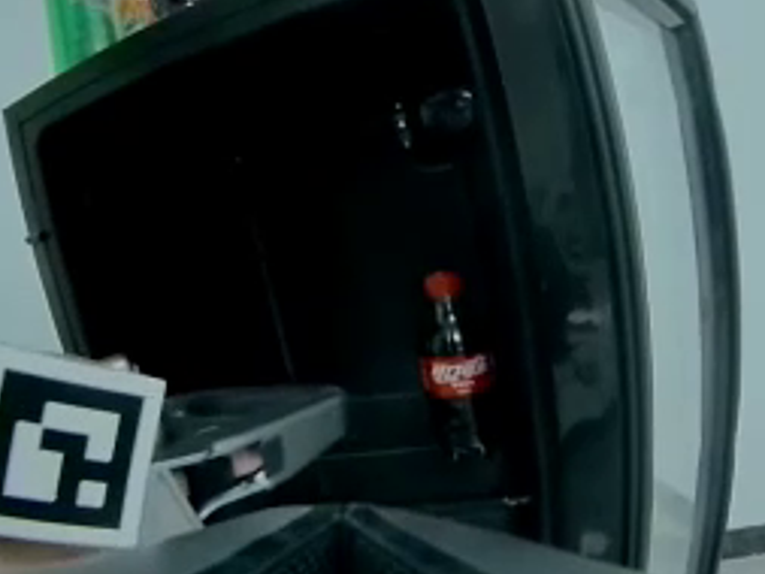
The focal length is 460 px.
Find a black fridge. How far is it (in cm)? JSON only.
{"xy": [482, 89], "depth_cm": 22.0}
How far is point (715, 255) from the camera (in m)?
0.412
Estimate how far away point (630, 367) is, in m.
0.189
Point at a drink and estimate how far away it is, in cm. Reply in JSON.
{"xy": [461, 376], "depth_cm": 32.8}
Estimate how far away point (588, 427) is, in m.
0.210
